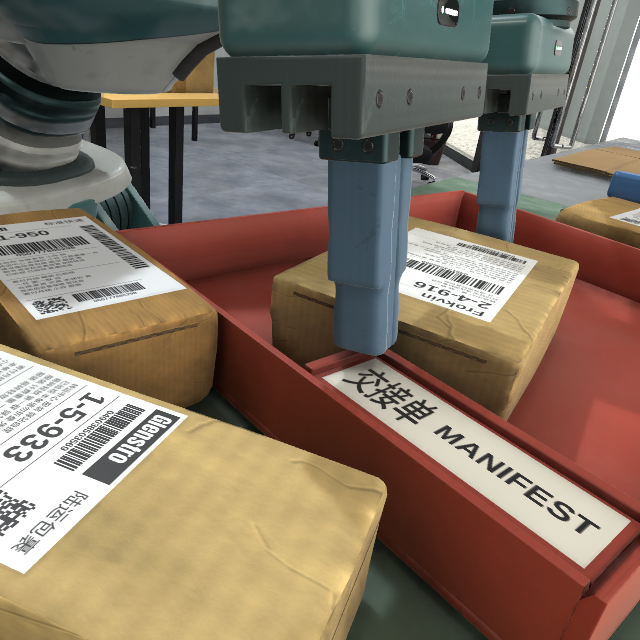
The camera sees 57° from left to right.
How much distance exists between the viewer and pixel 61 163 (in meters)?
0.63

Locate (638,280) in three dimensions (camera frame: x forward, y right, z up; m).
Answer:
(0.435, 0.237, 0.029)

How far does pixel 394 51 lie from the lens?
0.514 feet

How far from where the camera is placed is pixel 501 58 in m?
0.30

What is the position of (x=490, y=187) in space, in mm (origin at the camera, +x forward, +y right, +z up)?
(362, 106, 82)

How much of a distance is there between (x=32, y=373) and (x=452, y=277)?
0.20 meters

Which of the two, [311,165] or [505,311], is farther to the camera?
[311,165]

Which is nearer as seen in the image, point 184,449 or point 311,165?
point 184,449

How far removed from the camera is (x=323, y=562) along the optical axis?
0.14 metres

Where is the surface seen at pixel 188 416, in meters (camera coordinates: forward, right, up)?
(0.181, -0.041, -0.030)

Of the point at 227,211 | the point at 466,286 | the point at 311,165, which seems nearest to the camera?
the point at 466,286

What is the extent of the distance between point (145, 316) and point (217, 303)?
11.5 centimetres

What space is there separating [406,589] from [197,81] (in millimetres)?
1810

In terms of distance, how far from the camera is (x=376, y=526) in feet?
0.56

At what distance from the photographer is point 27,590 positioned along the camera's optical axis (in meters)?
0.12

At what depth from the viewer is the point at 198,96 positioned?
1.71m

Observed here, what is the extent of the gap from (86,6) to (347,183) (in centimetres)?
33.8

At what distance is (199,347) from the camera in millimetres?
253

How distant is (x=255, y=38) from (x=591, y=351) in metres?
0.29

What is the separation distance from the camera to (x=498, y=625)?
172 millimetres

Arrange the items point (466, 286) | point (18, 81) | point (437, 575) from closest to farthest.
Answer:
point (437, 575) → point (466, 286) → point (18, 81)

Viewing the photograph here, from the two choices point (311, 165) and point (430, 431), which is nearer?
point (430, 431)

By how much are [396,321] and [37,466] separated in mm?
136
